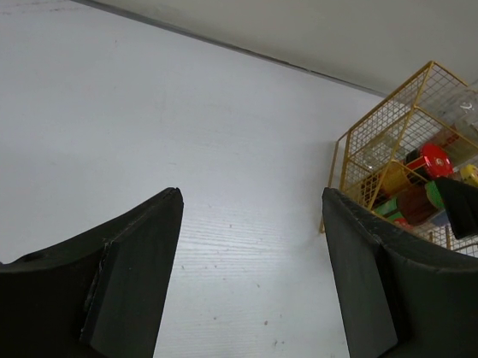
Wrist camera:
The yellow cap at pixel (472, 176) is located 37 cm from the end effector's fingertips.
